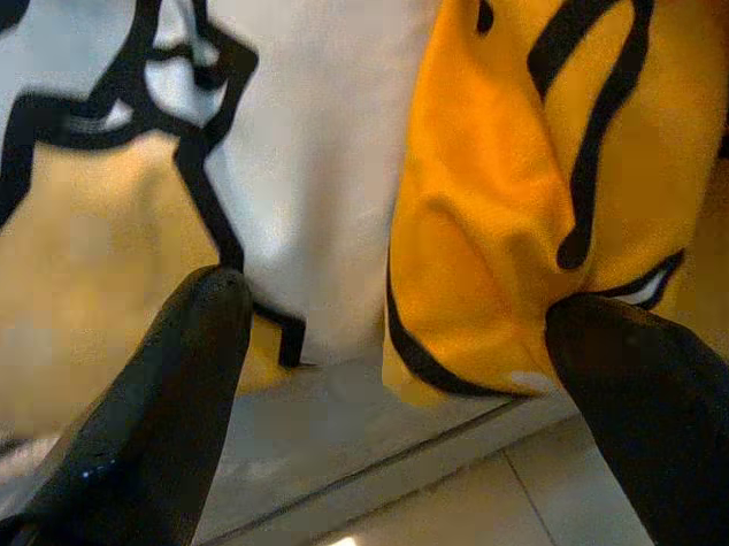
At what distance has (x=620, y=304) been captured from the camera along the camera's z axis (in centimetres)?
8.7

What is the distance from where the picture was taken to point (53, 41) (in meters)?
0.091

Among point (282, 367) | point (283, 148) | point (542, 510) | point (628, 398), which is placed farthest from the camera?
point (542, 510)

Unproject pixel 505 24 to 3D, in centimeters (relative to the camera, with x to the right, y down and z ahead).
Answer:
(2.4, -4.3, 8.1)

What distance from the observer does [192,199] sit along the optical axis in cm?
10.4

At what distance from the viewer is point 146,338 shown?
0.235ft

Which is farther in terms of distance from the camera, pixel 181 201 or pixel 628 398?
pixel 181 201

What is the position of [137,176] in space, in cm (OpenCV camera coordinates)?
(-4.9, -2.1, 10.1)

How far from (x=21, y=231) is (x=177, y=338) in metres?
0.056

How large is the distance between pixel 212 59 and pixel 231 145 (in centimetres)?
1.7

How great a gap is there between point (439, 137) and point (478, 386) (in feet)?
0.183

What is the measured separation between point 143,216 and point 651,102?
0.101 m

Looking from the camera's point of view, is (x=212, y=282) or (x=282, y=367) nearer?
(x=212, y=282)

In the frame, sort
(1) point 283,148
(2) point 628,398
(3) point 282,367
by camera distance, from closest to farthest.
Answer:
1. (2) point 628,398
2. (1) point 283,148
3. (3) point 282,367

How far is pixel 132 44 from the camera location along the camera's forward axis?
92mm

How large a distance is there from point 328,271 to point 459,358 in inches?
1.44

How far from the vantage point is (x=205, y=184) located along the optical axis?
0.103 m

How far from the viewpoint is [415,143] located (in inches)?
3.58

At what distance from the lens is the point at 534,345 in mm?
101

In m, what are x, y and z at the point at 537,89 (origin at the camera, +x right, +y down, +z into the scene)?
(0.030, -0.032, 0.081)

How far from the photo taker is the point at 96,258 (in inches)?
4.09

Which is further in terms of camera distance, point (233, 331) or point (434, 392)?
point (434, 392)
